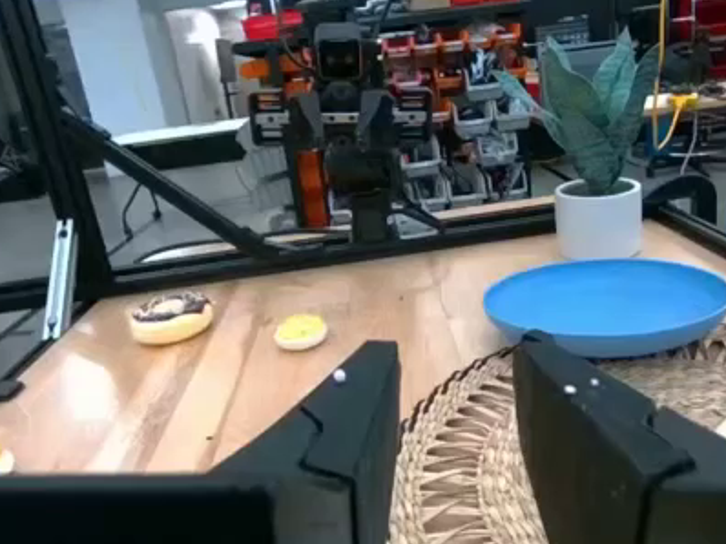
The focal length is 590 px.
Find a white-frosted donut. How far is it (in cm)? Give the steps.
Position in the image: (174, 316)
Edges: (129, 324), (213, 313)
Apparent size = √((213 − 129)² + (324 − 313)²) = 85 px
Real size ≈ 8.2 cm
Distance = focal length × real size / apparent size = 590 × 8.2 / 85 = 56.9 cm
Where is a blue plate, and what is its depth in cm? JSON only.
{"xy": [621, 307], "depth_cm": 51.1}
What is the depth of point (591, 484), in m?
0.073
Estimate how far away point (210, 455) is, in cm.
40.8
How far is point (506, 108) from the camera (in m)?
2.288
